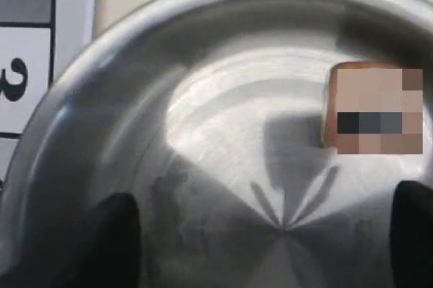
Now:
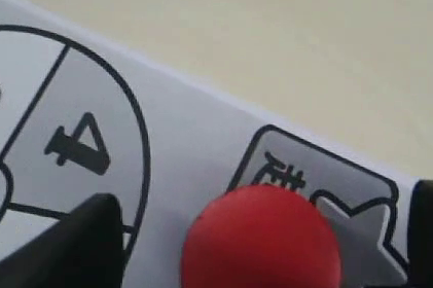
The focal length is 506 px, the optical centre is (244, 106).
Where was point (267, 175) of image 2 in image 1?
out of view
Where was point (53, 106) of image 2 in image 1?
out of view
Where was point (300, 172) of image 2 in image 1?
out of view
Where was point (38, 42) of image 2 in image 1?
out of view
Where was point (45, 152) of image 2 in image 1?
out of view
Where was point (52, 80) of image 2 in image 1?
out of view
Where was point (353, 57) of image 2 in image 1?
out of view
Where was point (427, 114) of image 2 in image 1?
out of view
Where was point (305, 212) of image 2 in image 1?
out of view
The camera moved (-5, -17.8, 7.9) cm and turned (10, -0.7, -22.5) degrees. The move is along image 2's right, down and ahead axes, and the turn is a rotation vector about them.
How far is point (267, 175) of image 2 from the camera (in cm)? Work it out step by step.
Match in image 1: out of view, so can't triangulate
Depth by eye ≈ 16.6 cm
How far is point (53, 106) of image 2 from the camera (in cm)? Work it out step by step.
Match in image 1: out of view, so can't triangulate
Depth by eye ≈ 17.9 cm
